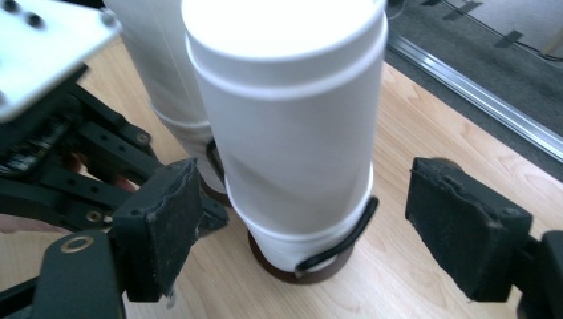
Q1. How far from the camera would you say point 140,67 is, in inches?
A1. 6.7in.

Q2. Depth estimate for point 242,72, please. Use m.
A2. 0.086m.

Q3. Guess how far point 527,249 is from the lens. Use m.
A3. 0.063m.

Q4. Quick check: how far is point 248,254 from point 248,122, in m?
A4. 0.222m.

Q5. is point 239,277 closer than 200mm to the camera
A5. No.

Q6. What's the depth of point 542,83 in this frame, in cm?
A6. 120.4cm.

